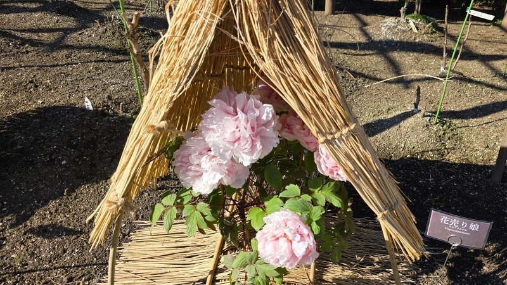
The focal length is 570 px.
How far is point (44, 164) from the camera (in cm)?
216.2
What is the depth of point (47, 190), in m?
2.05
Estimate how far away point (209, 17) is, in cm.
112.0
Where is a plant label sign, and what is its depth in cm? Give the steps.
Position in the image: (457, 229)
Edges: (428, 223), (487, 236)
Apparent size = √((487 - 428)² + (236 - 223)²) = 60 px
Real size ≈ 17.1 cm
Depth = focal length × real size / apparent size = 570 × 17.1 / 60 = 162.4 cm
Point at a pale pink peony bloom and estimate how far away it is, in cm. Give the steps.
Position in the image: (240, 127)
Edges: (206, 111), (275, 145)
Apparent size = √((275 - 206)² + (145 - 111)²) = 77 px
Real size ≈ 15.7 cm
Depth = focal length × real size / apparent size = 570 × 15.7 / 77 = 116.2 cm
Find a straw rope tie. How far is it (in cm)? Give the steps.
Position in the image: (336, 134)
Edges: (319, 141), (355, 126)
Apparent size = √((355 - 319)² + (141 - 126)²) = 39 px
Real size ≈ 7.6 cm
Depth = focal length × real size / apparent size = 570 × 7.6 / 39 = 111.1 cm
